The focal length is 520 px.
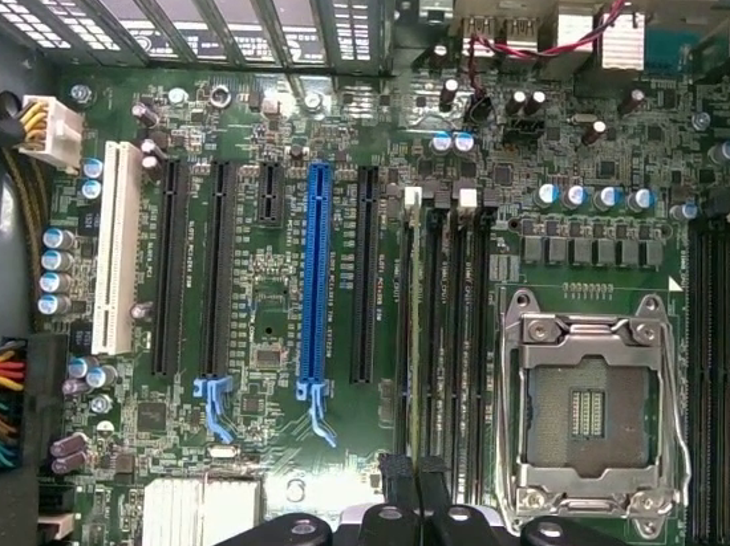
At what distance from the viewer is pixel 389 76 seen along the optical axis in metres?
0.23

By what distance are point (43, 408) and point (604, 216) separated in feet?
0.79

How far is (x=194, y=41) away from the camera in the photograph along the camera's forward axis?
209 millimetres

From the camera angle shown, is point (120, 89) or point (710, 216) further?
point (120, 89)

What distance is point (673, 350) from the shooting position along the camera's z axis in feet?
0.71

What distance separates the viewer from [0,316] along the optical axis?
0.685 ft

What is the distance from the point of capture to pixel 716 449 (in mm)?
211

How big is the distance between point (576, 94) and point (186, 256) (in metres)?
0.18

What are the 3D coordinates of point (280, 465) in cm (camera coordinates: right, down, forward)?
(-3.5, 8.0, 21.7)

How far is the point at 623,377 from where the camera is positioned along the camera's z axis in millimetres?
213

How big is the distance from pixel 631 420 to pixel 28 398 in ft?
0.78

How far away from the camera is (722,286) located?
21.4 centimetres

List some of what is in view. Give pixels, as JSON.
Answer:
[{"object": "ram", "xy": [416, 331]}]

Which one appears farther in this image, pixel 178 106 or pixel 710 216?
pixel 178 106

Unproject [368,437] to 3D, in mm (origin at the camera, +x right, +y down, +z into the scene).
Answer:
(2, 69, 217)

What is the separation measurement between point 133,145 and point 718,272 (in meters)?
0.26

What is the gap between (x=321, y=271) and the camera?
21.6 centimetres
